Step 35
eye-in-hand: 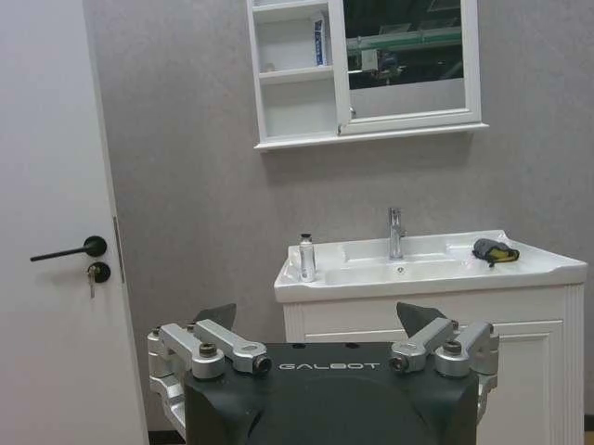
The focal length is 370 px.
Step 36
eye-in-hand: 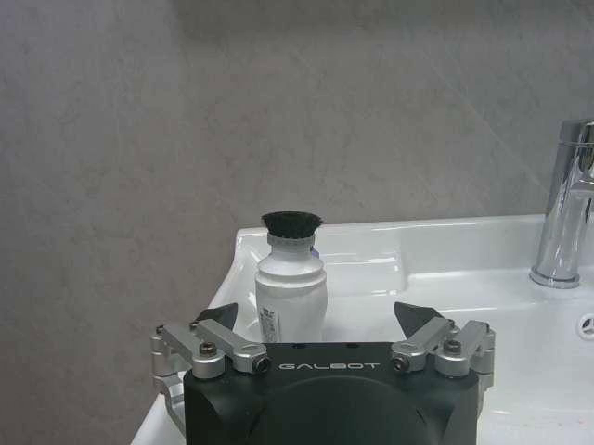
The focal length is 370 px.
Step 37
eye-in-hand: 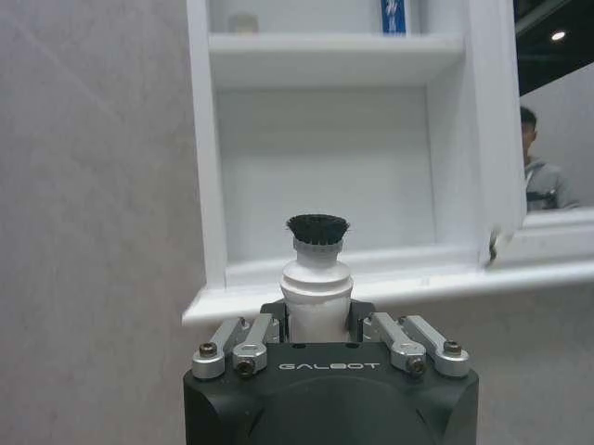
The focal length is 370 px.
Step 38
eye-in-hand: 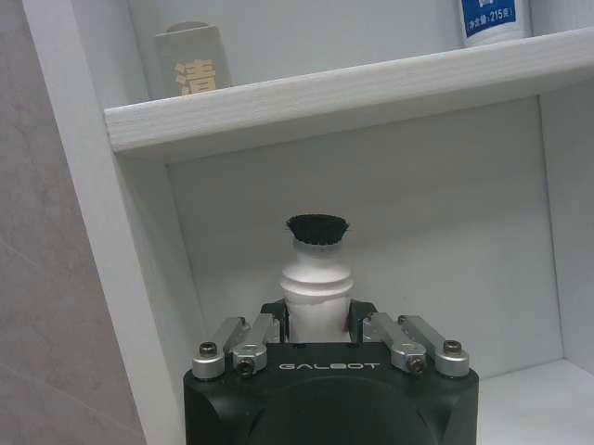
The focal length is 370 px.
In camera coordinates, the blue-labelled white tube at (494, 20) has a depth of 22 cm.
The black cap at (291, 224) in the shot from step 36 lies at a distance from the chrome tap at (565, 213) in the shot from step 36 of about 33 cm.
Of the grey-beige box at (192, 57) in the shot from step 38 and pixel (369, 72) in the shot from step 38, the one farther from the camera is the grey-beige box at (192, 57) in the shot from step 38.
